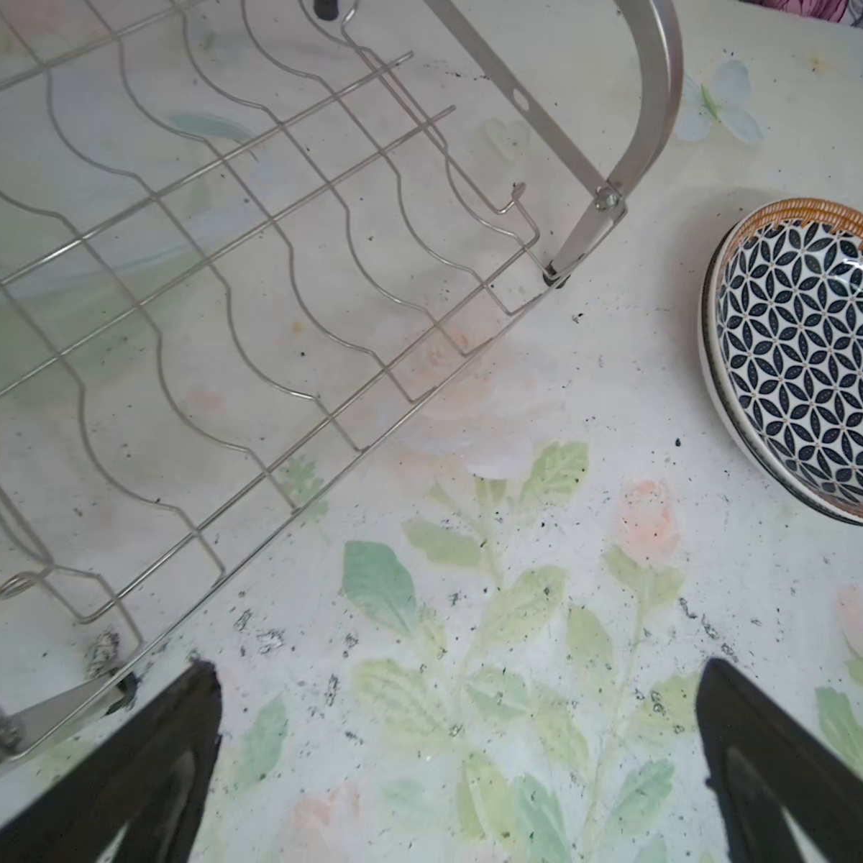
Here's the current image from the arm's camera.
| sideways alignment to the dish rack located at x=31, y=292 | 22 centimetres left |
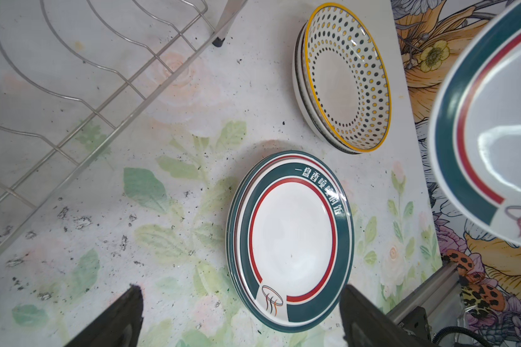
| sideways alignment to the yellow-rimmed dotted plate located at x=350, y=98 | 18 centimetres right |
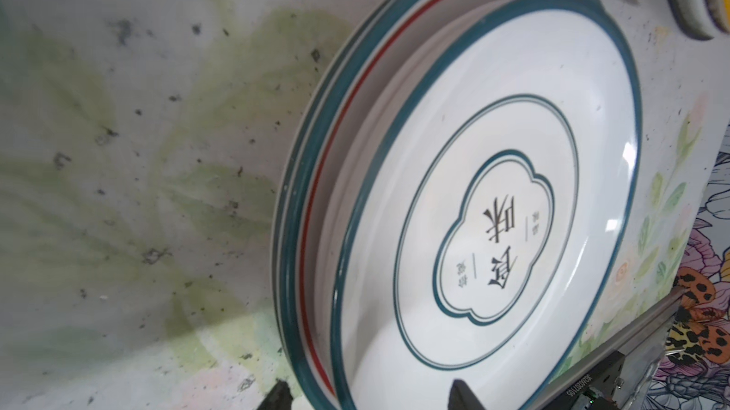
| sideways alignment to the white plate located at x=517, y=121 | 6 centimetres right |
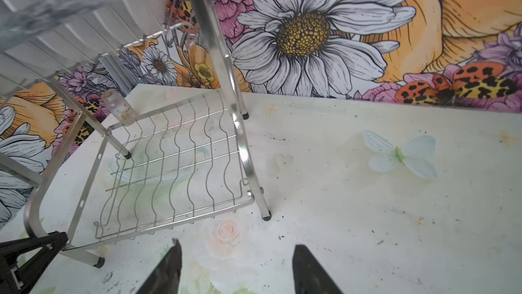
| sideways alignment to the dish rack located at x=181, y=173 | 12 centimetres left |
